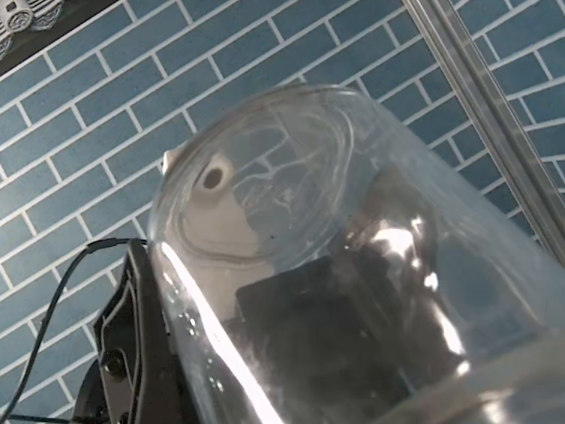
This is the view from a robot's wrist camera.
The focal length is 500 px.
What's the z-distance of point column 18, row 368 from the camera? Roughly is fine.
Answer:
around 66 centimetres
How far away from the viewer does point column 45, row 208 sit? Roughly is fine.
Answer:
around 66 centimetres
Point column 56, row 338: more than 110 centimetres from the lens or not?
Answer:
no
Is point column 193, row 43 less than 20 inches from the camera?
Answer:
no
